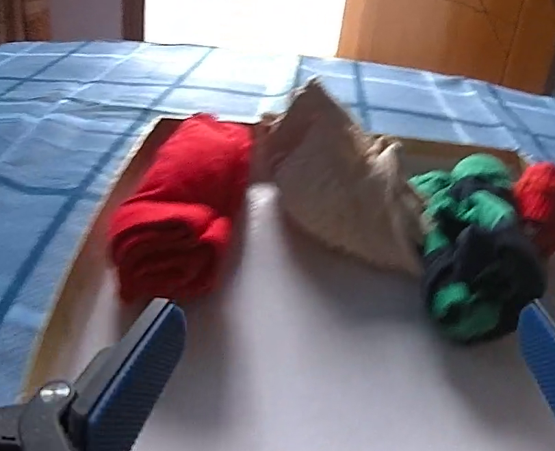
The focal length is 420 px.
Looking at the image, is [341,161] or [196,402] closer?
[196,402]

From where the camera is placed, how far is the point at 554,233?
0.21 m

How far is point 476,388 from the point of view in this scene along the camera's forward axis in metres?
0.17

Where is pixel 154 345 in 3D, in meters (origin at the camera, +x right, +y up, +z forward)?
(-0.031, -0.030, 0.098)

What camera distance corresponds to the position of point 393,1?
118.5 cm

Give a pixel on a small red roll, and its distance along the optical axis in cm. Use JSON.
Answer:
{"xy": [547, 201], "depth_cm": 20.4}

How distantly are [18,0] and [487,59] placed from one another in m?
1.26

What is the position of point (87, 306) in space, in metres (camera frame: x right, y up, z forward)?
(-0.099, -0.042, 0.200)

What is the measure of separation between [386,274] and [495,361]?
0.08 meters

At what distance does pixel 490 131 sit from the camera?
0.40 meters

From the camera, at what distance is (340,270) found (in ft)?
0.77

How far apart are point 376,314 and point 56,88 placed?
0.41 m

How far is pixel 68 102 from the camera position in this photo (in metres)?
0.39

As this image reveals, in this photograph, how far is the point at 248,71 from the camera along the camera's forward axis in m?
0.48

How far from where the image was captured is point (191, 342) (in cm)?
19.3

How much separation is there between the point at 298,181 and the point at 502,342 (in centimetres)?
14.8

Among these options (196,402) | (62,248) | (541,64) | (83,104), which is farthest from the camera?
(541,64)

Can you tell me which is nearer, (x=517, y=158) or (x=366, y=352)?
(x=366, y=352)
